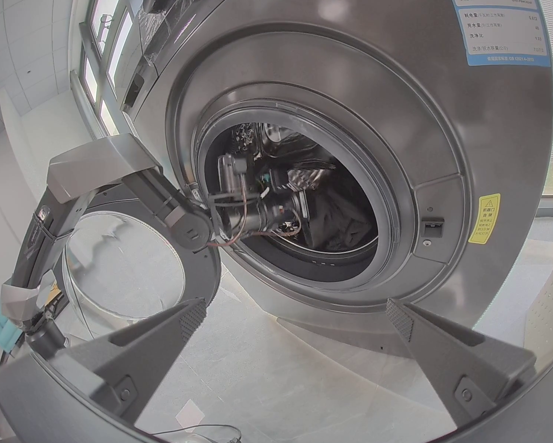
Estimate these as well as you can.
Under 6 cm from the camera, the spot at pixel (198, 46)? no
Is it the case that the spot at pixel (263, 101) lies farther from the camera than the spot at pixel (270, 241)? no
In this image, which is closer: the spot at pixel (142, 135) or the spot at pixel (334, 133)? the spot at pixel (334, 133)
